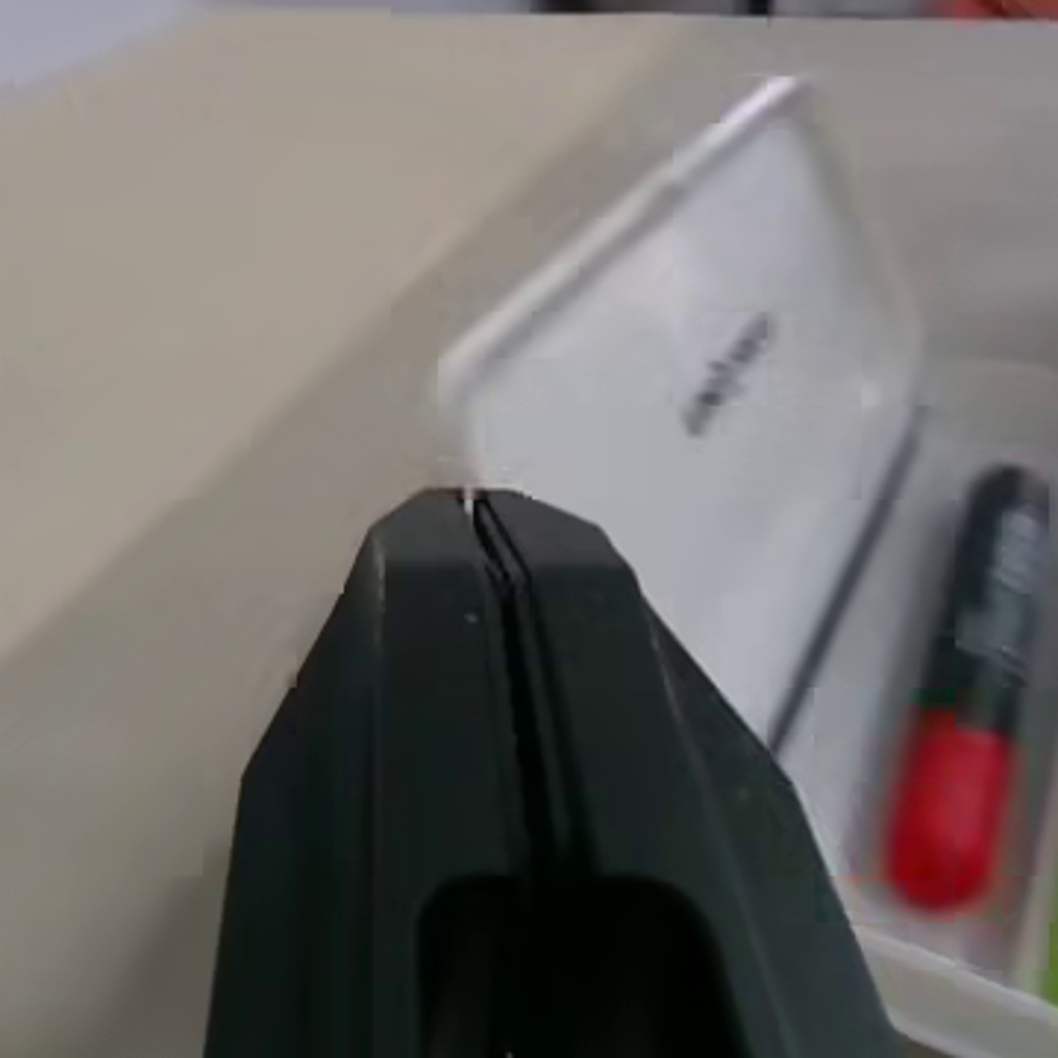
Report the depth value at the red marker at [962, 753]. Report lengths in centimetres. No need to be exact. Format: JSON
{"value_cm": 20}
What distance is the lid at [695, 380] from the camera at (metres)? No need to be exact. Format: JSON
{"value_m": 0.22}
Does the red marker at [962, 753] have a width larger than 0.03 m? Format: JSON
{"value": false}
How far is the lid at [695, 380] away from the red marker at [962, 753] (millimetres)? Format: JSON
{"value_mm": 80}
